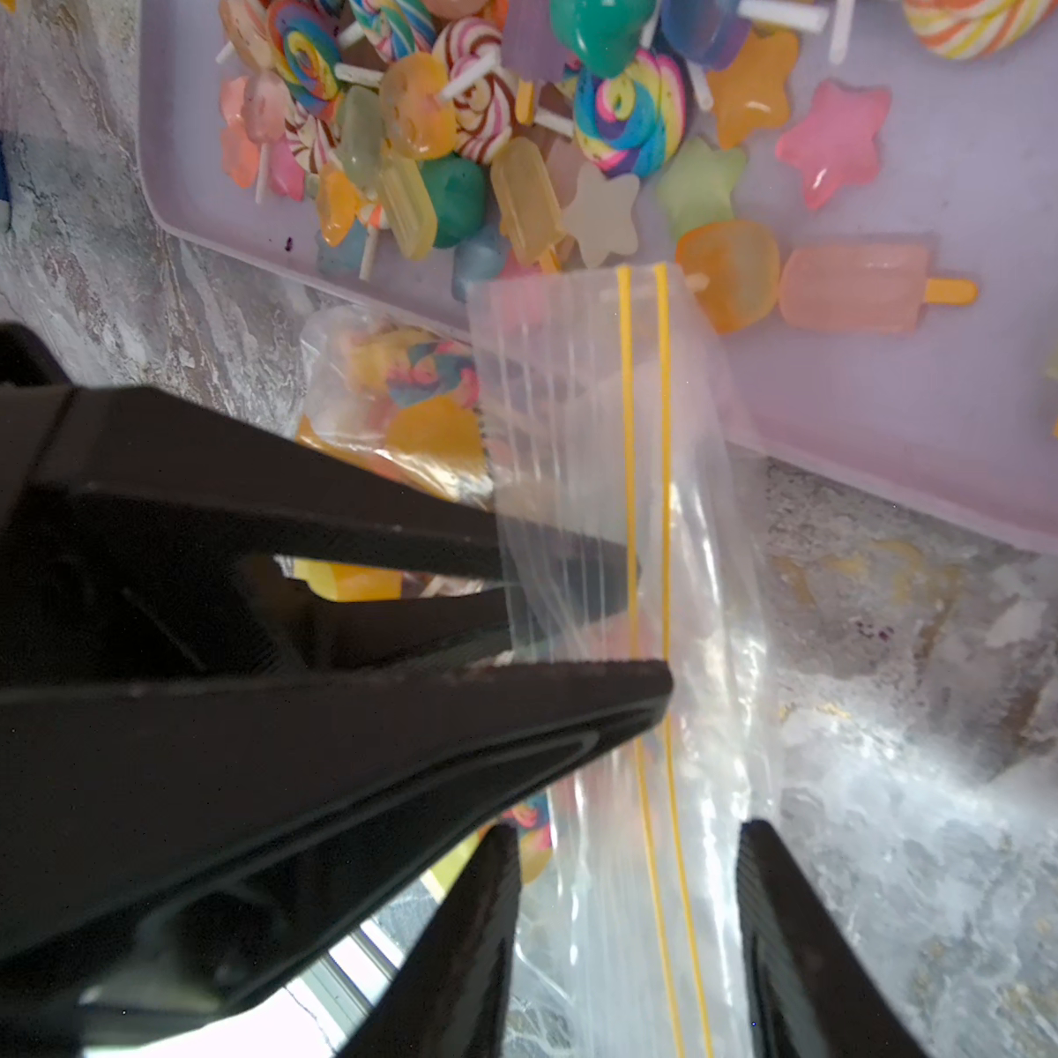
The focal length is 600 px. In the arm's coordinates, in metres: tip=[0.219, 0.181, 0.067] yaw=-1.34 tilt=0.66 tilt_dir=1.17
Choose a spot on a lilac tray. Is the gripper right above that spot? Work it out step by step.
Lilac tray: at (1022, 170)
Spot straight below the gripper: (753, 720)
Gap right in the image ≈ 0.049 m
Gap up in the image ≈ 0.107 m
Image right, in the arm's axes = (cos(yaw), sin(yaw)) = (cos(-1.34), sin(-1.34)) = (0.229, -0.973)
Image up, in the arm's axes = (-sin(yaw), cos(yaw)) = (0.973, 0.229)
Move = gap right * image right + gap up * image up = 0.049 * (0.229, -0.973) + 0.107 * (0.973, 0.229) = (0.115, -0.023) m
New position = tip + move = (0.219, 0.181) + (0.115, -0.023) = (0.334, 0.158) m
Distance to move = sqrt(0.115^2 + (-0.023)^2) = 0.117 m
Lined up (within 0.02 m)? 0.117 >= 0.02, so no
